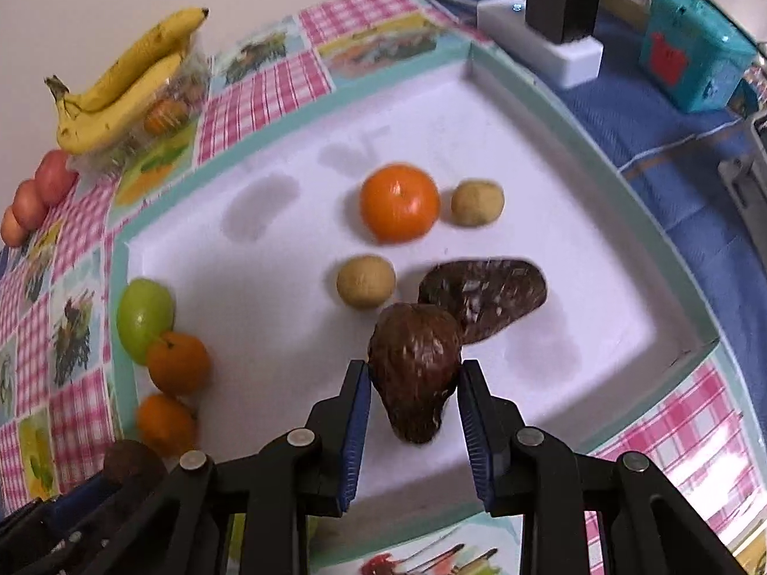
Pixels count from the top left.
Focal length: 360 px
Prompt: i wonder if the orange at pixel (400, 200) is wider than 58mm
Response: no

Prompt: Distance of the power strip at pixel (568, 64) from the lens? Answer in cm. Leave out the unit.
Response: 20.3

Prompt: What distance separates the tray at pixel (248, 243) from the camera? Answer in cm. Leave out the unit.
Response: 19.9

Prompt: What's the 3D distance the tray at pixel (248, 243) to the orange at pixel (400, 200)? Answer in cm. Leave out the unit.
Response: 10.3

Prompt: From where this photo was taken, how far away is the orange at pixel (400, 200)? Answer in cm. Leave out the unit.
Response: 15.6

